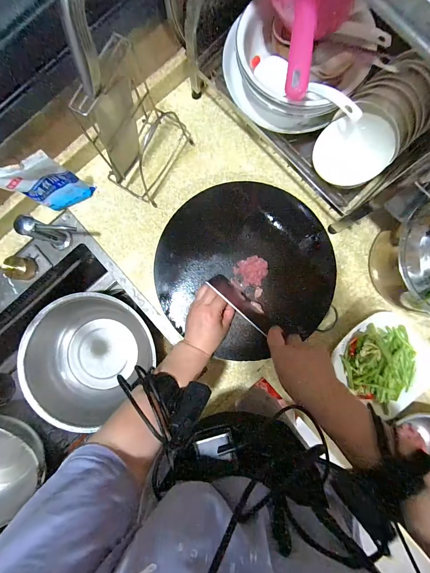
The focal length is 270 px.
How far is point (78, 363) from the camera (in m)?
0.661
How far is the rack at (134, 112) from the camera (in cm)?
46.1
